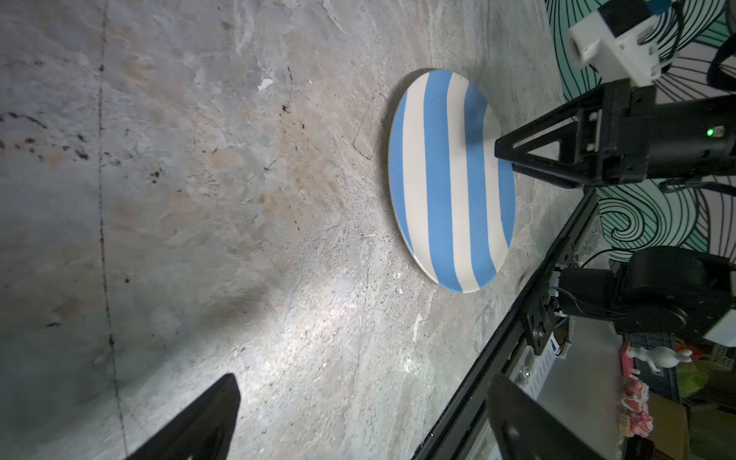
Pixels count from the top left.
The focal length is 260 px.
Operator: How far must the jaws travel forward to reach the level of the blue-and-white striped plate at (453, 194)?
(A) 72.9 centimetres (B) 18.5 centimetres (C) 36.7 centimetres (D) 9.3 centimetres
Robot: B
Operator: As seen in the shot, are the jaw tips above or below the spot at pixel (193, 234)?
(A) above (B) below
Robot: B
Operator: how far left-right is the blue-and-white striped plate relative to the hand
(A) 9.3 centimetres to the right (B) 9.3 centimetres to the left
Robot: A
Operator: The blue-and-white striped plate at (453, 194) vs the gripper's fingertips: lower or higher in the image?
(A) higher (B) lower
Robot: A
